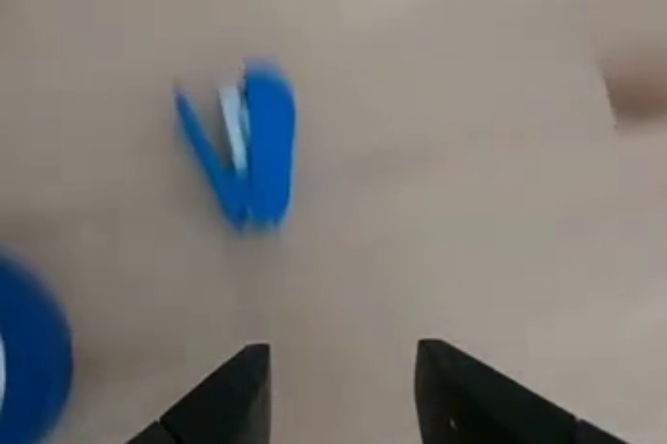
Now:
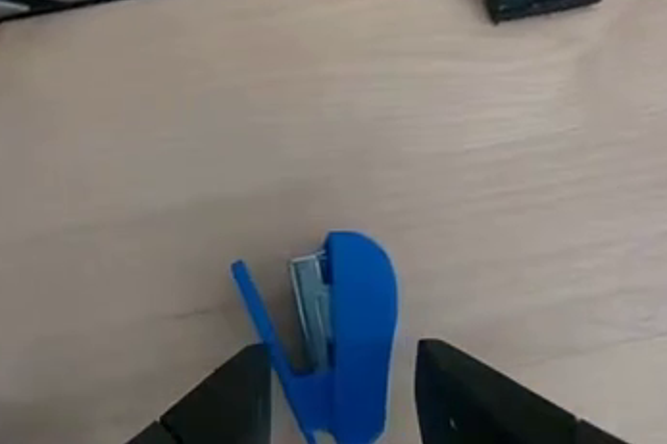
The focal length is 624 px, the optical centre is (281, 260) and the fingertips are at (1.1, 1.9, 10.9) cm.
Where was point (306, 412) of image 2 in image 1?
[232, 203]
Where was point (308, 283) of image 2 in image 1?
[232, 107]
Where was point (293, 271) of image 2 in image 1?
[220, 98]
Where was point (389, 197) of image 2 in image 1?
[291, 45]
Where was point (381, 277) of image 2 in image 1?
[284, 104]
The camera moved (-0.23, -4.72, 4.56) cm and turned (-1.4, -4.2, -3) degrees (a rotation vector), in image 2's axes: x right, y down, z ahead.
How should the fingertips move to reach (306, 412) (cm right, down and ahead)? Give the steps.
Match in image 1: (232, 203)
Lens distortion: small
With the camera's turn undone = (232, 203) rotated by (1.4, 4.2, 3) degrees = (281, 186)
Shift in y = 186 - 412 = -226 px
Pixels from centre = 186 - 260 = -74 px
Depth = (focal length * move down - pixels from centre * move ahead) / shift = (624 * (-4.72) - (-74) * 4.56) / (-226) = (-2945.28 - (-337.44)) / (-226) = -2607.84 / (-226) = 11.5 cm
Right of the camera = (x - centre x) * depth / focal length = (306 - 281) * 11.5 / 624 = 0.5 cm
Down from the camera = (y - centre y) * depth / focal length = (412 - 260) * 11.5 / 624 = 2.8 cm
From the fingertips = (right, down, depth) - fingertips = (0.5, 2.8, 11.5) - (1.1, 1.9, 10.9) = (-0.6, 0.9, 0.6) cm
Between the fingers? maybe
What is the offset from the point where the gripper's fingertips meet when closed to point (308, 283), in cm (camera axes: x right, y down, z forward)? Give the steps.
Match in image 1: (232, 107)
Lens distortion: small
With the camera's turn undone = (232, 107) rotated by (1.4, 4.2, 3) degrees = (286, 90)
Shift in y = 90 - 283 = -193 px
Pixels from centre = 90 - 260 = -170 px
Depth = (focal length * move down - pixels from centre * move ahead) / shift = (624 * (-4.72) - (-170) * 4.56) / (-193) = (-2945.28 - (-775.2)) / (-193) = -2170.08 / (-193) = 11.2 cm
Right of the camera = (x - centre x) * depth / focal length = (308 - 281) * 11.2 / 624 = 0.5 cm
Down from the camera = (y - centre y) * depth / focal length = (283 - 260) * 11.2 / 624 = 0.4 cm
From the fingertips = (right, down, depth) - fingertips = (0.5, 0.4, 11.2) - (1.1, 1.9, 10.9) = (-0.6, -1.5, 0.3) cm
Between the fingers? maybe
